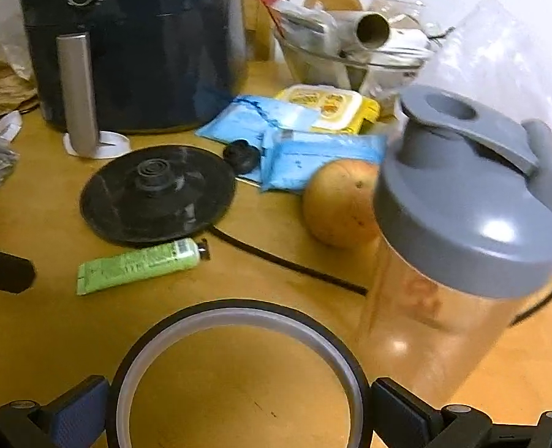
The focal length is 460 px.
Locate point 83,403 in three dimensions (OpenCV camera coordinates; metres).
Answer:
(-0.048, 0.044, 0.100)

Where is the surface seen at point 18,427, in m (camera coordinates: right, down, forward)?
(-0.050, 0.038, 0.071)

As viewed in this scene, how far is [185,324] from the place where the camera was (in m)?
0.124

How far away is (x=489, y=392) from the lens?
225 mm

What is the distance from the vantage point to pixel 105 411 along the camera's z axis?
0.110 metres

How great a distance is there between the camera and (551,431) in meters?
0.072

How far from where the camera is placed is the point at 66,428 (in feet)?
0.295

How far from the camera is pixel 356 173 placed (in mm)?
296

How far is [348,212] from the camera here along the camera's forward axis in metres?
0.289

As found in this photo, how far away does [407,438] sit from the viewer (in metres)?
0.099

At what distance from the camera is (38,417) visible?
0.276 ft

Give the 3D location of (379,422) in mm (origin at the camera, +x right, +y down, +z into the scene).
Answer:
(29, 53, 112)
